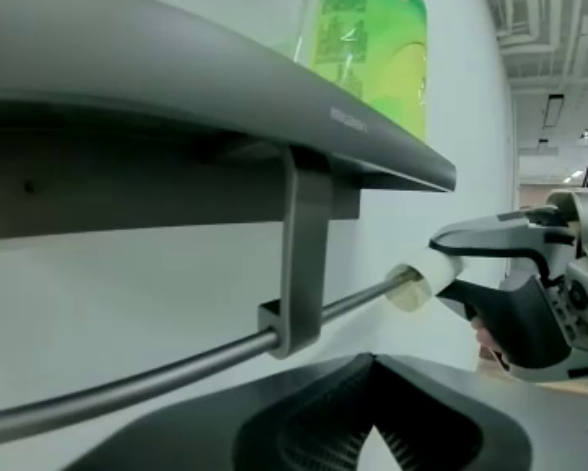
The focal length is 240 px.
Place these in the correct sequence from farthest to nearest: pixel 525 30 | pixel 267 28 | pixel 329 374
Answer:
pixel 525 30 > pixel 267 28 > pixel 329 374

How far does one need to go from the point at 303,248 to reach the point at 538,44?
8.885 feet

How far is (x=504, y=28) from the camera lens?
1091 mm

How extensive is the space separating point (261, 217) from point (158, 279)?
0.232 feet

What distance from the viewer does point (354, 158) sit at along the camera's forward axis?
77mm

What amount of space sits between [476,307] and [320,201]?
15.8 centimetres

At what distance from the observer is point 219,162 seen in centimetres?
14.1

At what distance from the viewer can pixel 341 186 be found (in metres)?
0.213

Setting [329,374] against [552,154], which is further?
[552,154]

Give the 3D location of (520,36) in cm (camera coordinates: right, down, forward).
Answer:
(165.9, -168.0, 108.6)

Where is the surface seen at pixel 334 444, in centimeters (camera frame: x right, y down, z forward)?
(1.0, 7.6, 7.4)

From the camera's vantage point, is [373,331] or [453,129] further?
[453,129]

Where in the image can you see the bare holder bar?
(100, 393)

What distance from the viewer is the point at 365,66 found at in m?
0.104

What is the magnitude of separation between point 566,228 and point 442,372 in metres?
0.138

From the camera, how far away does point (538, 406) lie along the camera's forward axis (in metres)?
0.038

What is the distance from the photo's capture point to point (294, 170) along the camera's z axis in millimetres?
77

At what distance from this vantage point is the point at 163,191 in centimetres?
12.6
